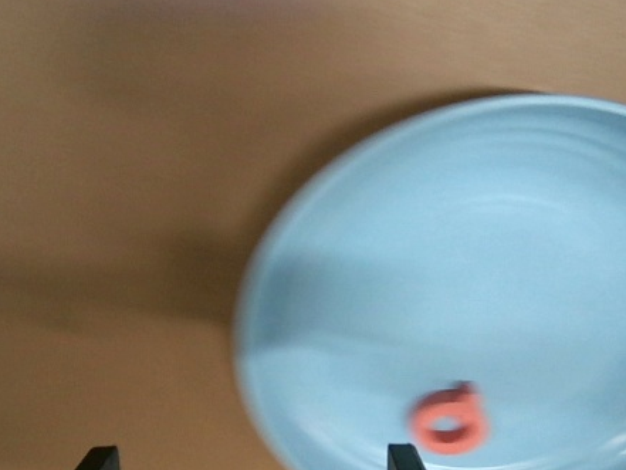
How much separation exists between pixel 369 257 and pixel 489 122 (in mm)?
65

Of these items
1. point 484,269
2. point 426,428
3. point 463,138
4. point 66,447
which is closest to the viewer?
point 463,138

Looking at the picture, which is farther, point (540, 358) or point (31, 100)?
point (540, 358)

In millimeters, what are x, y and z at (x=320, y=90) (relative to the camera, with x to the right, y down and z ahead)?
(2, -51, 196)

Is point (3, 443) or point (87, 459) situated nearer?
point (87, 459)

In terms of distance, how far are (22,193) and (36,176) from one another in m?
0.010

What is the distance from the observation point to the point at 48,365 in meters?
0.246

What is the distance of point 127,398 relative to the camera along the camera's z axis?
0.252 meters

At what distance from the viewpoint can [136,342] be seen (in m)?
0.239

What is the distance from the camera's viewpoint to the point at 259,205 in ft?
0.699

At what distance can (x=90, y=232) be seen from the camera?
220 mm

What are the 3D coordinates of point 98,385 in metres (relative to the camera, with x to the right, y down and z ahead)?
(-0.100, 0.070, 0.249)

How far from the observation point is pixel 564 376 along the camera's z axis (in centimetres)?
23.3

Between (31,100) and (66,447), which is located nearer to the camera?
(31,100)

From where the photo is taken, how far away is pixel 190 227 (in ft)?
0.715

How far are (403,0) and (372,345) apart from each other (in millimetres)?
131

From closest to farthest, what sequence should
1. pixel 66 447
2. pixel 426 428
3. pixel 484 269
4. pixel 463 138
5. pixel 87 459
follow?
pixel 87 459 < pixel 463 138 < pixel 484 269 < pixel 426 428 < pixel 66 447

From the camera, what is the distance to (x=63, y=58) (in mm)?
195

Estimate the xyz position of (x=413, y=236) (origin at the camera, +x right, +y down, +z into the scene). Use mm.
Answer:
(38, 1, 212)

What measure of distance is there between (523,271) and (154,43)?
16.1 cm

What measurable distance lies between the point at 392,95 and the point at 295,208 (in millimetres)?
52

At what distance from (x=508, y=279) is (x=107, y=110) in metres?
0.166

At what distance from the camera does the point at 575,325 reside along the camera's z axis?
22.4 cm
